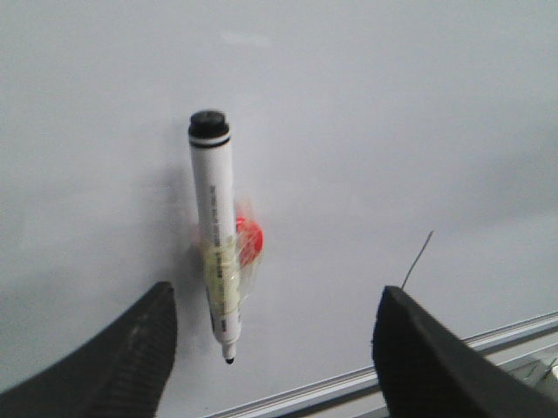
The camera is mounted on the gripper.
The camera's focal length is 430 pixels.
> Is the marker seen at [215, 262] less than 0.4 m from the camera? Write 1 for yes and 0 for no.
1
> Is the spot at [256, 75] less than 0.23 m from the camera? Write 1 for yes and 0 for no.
1
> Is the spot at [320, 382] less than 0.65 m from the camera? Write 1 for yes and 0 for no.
1
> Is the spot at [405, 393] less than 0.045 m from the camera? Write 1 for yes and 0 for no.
0
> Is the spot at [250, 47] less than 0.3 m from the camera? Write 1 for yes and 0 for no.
1
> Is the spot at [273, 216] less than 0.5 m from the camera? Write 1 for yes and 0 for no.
1
